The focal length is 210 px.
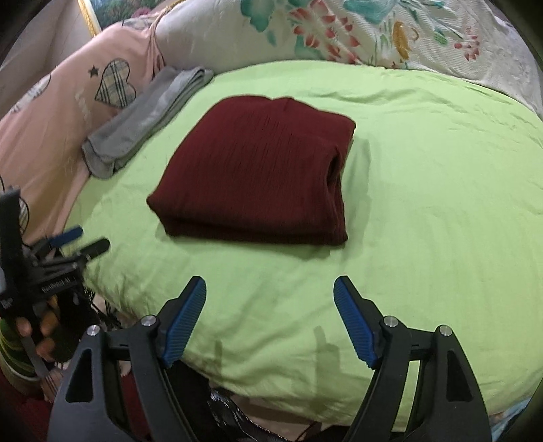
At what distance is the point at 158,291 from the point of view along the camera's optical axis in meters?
0.217

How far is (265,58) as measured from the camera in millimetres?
517

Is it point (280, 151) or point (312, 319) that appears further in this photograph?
point (280, 151)

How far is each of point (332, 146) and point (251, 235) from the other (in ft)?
0.417

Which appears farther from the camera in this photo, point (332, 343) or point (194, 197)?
point (194, 197)

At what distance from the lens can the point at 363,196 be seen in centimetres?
22.3

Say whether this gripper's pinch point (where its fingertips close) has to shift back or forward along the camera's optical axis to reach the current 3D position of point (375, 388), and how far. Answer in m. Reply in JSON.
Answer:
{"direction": "back", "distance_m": 0.086}

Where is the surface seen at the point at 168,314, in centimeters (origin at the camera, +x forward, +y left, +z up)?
(7.9, 4.5, -3.9)

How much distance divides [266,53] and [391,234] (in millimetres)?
653

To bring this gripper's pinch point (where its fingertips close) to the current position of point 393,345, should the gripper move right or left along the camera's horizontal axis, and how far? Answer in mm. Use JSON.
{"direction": "right", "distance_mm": 44}

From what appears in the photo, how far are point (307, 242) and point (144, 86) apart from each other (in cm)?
89.4

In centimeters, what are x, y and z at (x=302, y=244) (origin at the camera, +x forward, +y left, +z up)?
(21.0, -3.3, -1.9)

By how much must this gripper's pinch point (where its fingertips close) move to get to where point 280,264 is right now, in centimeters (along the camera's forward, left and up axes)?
(7.4, -0.9, -0.2)

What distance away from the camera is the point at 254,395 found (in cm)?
15.5

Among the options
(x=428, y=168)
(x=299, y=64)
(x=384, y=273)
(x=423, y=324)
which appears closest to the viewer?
(x=423, y=324)

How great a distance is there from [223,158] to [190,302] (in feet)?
0.571

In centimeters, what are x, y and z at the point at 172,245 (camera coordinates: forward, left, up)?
(25.0, 12.7, -2.5)

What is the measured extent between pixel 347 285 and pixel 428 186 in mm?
189

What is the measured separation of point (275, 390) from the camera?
145 mm

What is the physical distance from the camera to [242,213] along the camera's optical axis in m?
0.202

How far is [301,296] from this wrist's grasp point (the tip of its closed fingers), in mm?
64

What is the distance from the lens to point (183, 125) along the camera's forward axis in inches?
18.83

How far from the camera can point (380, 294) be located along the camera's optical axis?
14.7 centimetres

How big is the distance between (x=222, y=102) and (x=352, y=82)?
31.7 centimetres

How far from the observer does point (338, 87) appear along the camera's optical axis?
38.8 cm

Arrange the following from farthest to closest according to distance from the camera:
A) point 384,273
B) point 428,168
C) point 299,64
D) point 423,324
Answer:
point 299,64 > point 428,168 > point 384,273 > point 423,324

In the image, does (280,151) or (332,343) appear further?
(280,151)
